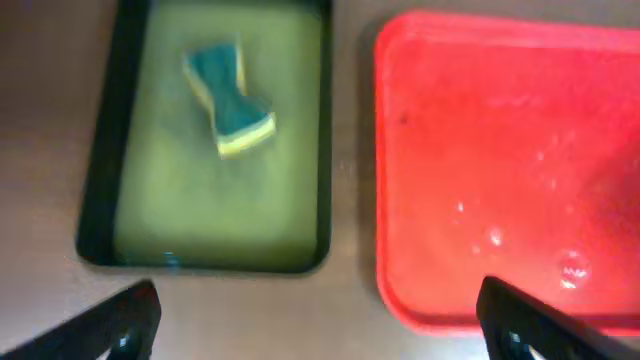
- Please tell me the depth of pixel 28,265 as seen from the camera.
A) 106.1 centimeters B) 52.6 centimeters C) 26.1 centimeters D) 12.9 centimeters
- C
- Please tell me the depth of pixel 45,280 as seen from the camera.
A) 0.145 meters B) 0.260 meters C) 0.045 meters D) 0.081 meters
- B
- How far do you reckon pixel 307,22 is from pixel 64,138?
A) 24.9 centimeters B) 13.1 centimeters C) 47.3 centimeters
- A
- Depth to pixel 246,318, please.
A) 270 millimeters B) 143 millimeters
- A
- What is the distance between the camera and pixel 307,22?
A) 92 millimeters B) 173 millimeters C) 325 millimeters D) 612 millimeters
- C
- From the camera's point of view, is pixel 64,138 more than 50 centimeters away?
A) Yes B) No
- B
